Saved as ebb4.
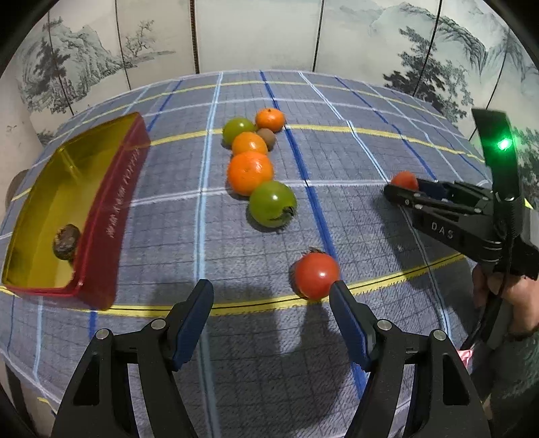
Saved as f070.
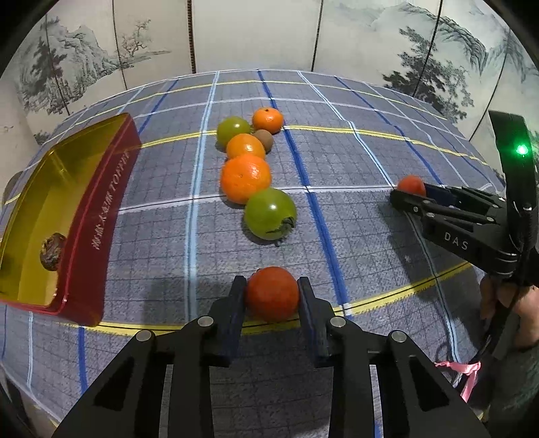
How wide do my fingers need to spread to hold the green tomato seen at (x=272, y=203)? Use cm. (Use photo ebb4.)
4 centimeters
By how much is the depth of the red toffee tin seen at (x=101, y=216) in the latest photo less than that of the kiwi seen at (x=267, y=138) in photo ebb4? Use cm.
8 centimeters
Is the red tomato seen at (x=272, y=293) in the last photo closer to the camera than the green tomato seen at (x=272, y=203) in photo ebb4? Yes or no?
Yes
